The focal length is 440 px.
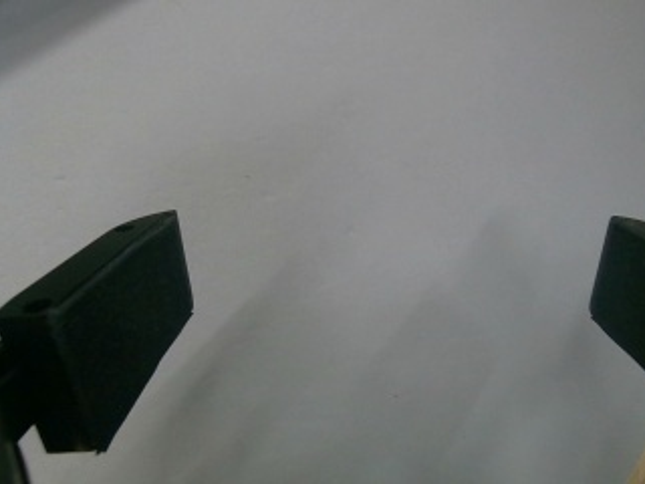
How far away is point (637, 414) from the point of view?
105 millimetres

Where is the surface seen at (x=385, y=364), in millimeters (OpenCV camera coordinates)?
(17, 32, 114)

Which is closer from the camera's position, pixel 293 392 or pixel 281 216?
pixel 293 392

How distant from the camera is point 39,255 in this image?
13.3cm

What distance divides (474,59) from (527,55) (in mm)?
21

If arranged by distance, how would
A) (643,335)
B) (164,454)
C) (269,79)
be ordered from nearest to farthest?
1. (643,335)
2. (164,454)
3. (269,79)

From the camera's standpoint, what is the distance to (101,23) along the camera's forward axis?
17.4 cm

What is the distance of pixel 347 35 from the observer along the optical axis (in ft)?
0.548

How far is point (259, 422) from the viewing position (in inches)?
4.34

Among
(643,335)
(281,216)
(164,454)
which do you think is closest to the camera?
(643,335)

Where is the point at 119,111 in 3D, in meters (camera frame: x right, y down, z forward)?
(-0.068, -0.044, 0.155)

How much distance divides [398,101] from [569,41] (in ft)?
0.250

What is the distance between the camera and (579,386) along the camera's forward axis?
0.109 metres

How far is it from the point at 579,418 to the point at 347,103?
0.390 feet

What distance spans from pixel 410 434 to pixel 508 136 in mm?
101

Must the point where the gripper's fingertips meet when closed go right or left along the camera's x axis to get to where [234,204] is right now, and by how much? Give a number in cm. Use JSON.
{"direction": "left", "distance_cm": 4.6}

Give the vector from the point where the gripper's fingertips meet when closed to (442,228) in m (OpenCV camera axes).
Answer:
(0.017, -0.006, 0.020)

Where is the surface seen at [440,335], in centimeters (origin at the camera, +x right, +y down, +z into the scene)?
(3.2, 2.6, 11.7)

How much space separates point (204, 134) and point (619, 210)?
0.137 metres

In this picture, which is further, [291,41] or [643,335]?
[291,41]

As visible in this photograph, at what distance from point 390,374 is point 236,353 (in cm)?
4.1

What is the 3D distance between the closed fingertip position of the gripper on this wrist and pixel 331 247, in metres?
0.026

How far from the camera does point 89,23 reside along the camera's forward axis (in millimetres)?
174

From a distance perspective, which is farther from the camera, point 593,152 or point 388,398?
point 593,152

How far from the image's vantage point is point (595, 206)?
0.430 feet

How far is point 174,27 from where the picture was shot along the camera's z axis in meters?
0.172

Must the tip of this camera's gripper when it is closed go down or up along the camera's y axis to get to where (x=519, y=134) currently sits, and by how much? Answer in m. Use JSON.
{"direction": "up", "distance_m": 0.039}
